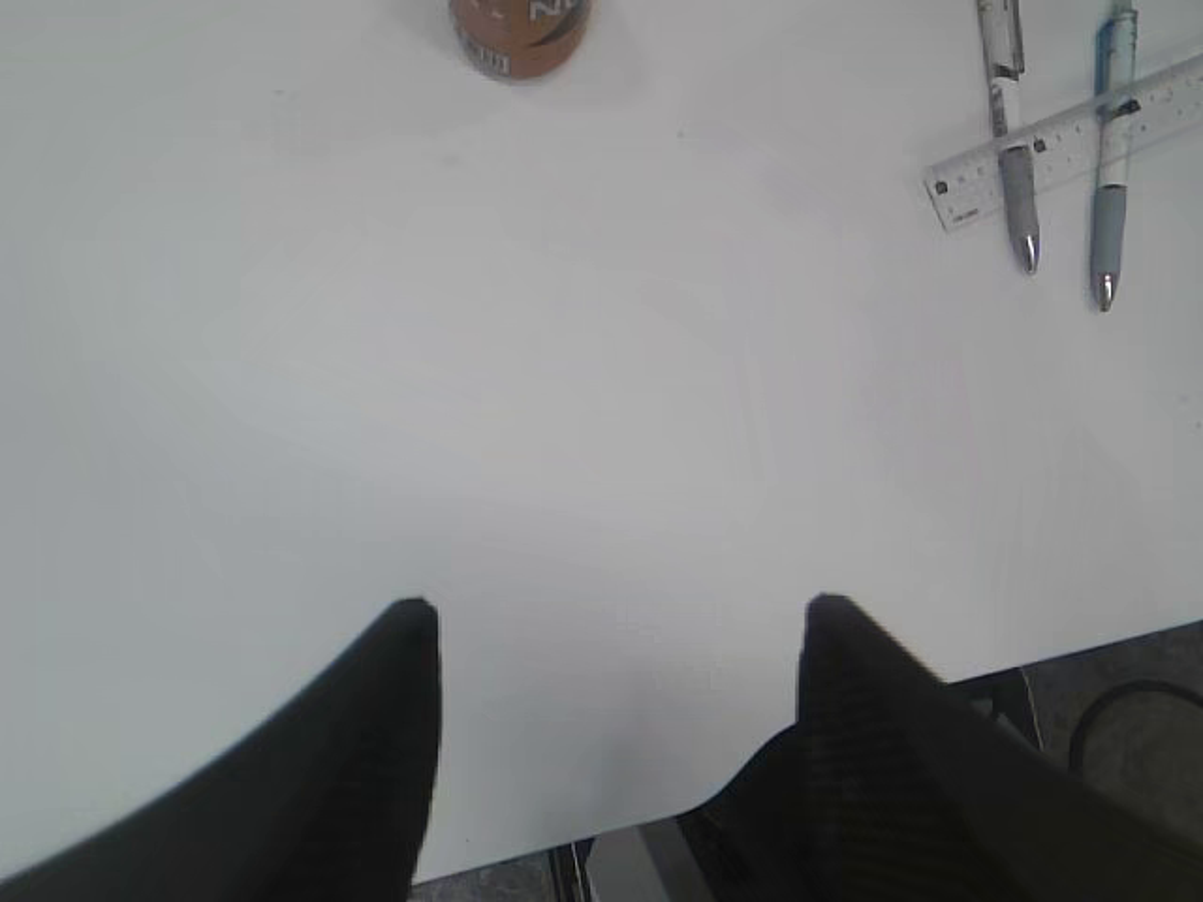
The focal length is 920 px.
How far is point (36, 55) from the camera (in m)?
0.376
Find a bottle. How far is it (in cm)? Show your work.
Pixel: (515, 38)
Endpoints: (461, 40), (579, 40)
Span in pixels = 579 - 461 = 118 px
Physical span: about 4.8 cm
Distance from the camera = focal length * physical span / span in pixels = 920 * 4.8 / 118 = 37.4 cm
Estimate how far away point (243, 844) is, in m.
0.068
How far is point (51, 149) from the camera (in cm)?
37.4
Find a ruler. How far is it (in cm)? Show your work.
Pixel: (1162, 102)
Endpoints: (1060, 113), (1086, 174)
Span in pixels = sqrt((1086 - 1060)^2 + (174 - 113)^2) = 66 px
Physical span: about 3.0 cm
Distance from the camera = focal length * physical span / span in pixels = 920 * 3.0 / 66 = 41.8 cm
